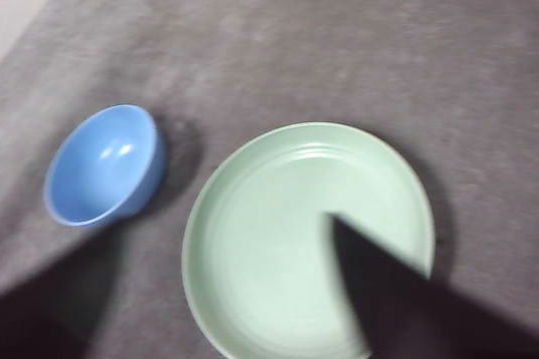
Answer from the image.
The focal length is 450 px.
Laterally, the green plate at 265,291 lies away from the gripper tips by 1.2in right.
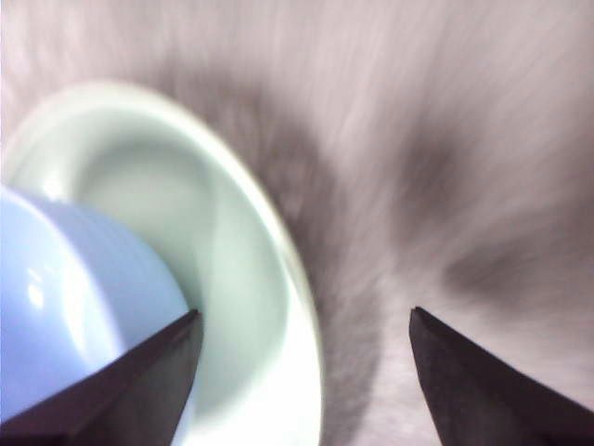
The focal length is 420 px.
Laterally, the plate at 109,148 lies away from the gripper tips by 3.3in left.
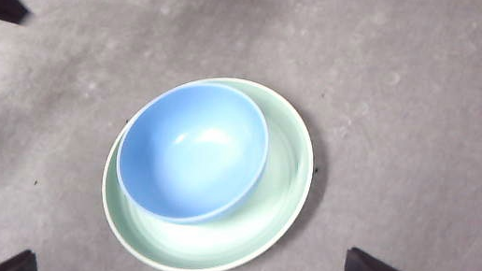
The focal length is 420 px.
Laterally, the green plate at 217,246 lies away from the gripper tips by 0.9in right.
